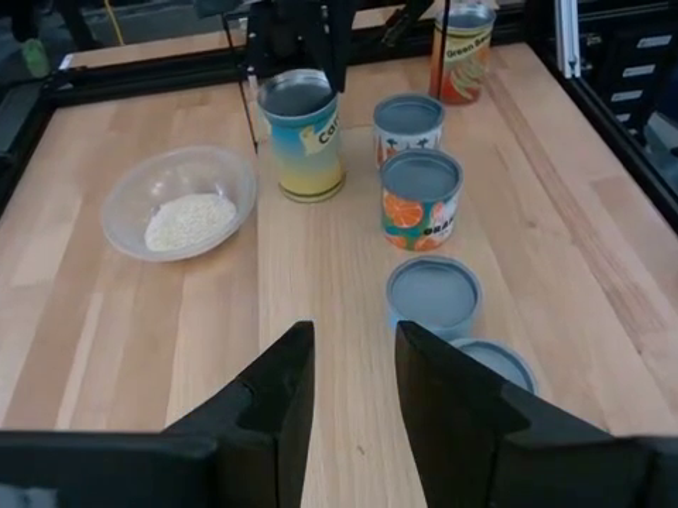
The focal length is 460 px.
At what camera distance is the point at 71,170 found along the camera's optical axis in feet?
1.873

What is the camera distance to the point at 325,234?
1.347 feet

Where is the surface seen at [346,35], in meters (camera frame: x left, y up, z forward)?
(-0.005, 0.166, 0.349)

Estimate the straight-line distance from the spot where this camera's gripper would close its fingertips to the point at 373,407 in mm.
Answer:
216

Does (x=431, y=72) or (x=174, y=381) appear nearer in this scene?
(x=174, y=381)

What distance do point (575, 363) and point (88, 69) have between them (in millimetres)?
768

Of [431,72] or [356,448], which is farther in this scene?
[431,72]

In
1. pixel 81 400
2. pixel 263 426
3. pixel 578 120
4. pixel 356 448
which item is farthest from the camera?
pixel 578 120

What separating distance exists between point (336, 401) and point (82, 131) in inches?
21.67

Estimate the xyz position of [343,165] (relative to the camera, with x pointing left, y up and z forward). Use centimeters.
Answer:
(-0.4, 8.9, 46.7)

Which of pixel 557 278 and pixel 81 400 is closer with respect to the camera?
pixel 81 400

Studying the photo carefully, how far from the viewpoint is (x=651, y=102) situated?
30.65 inches

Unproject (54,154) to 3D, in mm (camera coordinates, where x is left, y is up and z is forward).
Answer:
(386, 135, 594)

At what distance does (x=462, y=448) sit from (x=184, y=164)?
18.92 inches

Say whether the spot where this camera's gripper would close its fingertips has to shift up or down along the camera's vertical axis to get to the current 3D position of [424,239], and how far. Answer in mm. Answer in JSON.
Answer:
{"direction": "up", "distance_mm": 32}

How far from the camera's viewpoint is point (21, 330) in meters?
0.417

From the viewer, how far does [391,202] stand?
36.3 cm

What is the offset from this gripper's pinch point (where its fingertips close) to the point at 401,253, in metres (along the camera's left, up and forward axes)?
(-0.050, 0.021, 0.284)

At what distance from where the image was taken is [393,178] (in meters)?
0.377

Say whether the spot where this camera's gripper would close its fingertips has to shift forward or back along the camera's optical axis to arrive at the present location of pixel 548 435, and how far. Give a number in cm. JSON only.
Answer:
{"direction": "back", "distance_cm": 5.1}

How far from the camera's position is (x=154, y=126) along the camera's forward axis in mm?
619

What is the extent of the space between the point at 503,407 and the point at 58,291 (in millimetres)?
488

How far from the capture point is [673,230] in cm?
45.4

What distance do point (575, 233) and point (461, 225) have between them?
12.8 centimetres

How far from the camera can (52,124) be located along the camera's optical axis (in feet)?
2.106

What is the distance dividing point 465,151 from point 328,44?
24.7 cm

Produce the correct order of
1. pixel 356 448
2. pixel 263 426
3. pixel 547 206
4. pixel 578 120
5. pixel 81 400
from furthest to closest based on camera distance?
1. pixel 578 120
2. pixel 547 206
3. pixel 81 400
4. pixel 356 448
5. pixel 263 426
